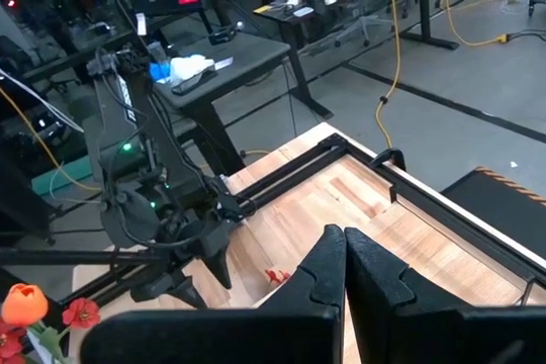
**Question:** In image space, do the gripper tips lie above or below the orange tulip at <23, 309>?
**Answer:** Above

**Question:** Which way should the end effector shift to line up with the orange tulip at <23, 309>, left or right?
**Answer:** Left

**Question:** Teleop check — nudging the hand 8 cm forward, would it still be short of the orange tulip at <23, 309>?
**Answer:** Yes

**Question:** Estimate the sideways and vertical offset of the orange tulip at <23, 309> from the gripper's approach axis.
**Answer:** Left 29.8 cm, down 17.3 cm

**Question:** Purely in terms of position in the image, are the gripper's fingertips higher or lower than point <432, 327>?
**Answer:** Higher

